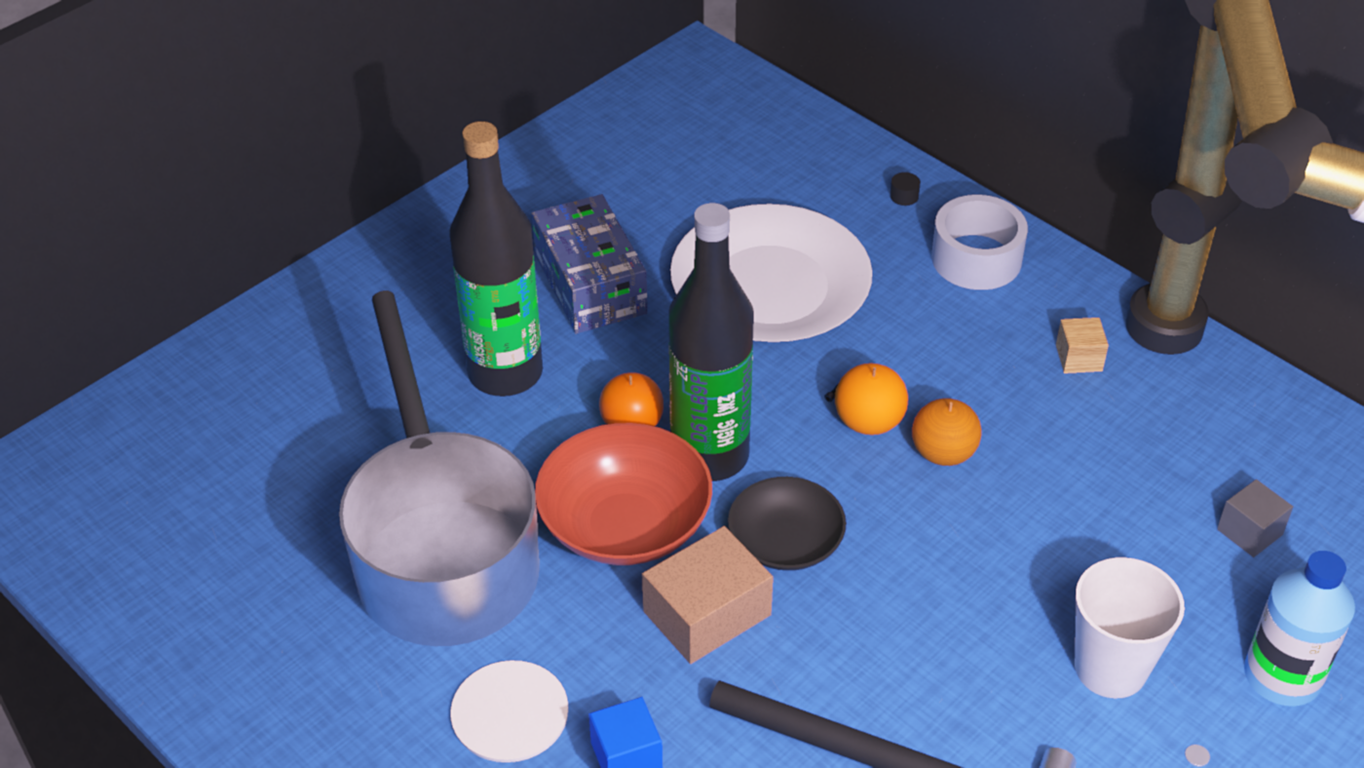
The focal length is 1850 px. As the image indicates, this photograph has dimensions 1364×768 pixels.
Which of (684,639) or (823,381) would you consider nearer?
(684,639)

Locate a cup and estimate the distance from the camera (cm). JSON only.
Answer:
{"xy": [1126, 614], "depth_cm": 159.3}

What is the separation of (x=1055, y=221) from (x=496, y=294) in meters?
0.728

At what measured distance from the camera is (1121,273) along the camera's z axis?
1943 millimetres

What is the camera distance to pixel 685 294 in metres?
1.610

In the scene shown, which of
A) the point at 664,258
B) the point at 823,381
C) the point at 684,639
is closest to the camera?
the point at 684,639

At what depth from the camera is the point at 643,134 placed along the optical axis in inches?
82.94

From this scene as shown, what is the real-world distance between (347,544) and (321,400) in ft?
0.915

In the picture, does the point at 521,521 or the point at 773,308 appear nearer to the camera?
the point at 521,521

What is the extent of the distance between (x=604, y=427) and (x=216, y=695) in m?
0.423

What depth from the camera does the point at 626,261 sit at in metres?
1.869

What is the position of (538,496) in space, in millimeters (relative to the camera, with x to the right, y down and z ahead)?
(-130, 102, 1672)

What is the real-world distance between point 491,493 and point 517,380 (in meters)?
0.151

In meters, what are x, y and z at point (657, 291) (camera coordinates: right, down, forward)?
(-0.026, -0.096, 1.927)

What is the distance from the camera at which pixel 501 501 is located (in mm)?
1706

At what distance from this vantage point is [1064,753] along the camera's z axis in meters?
1.510

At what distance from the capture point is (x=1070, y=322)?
6.030 ft

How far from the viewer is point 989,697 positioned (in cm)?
157.9

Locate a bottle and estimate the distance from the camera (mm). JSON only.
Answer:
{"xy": [712, 352], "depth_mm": 1621}
